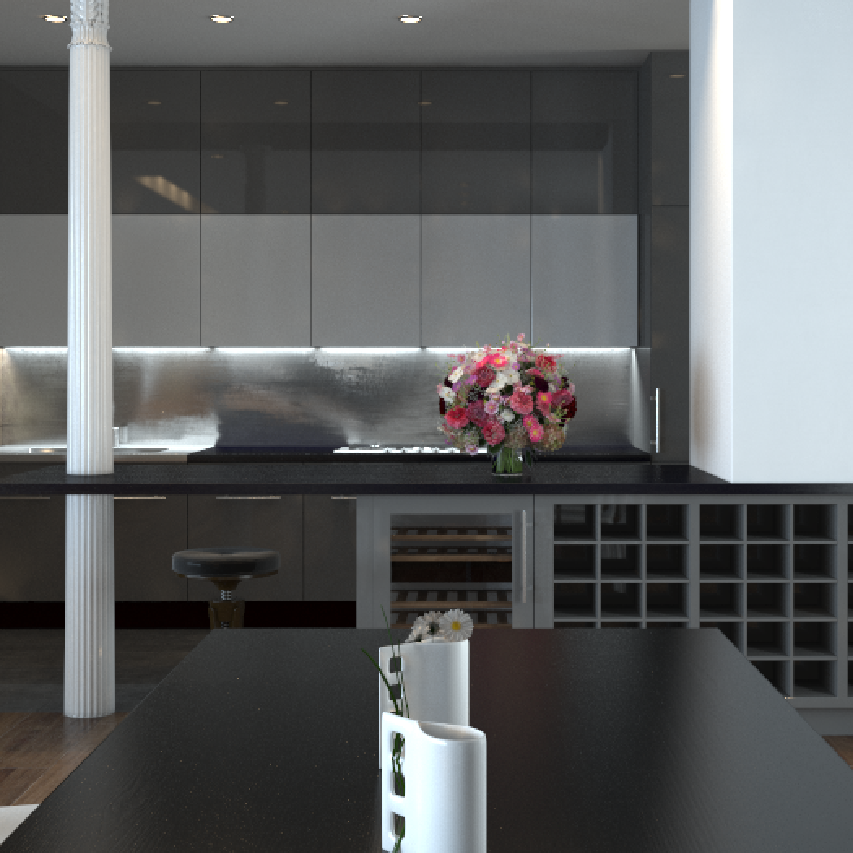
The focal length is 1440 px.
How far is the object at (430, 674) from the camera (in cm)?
227.1
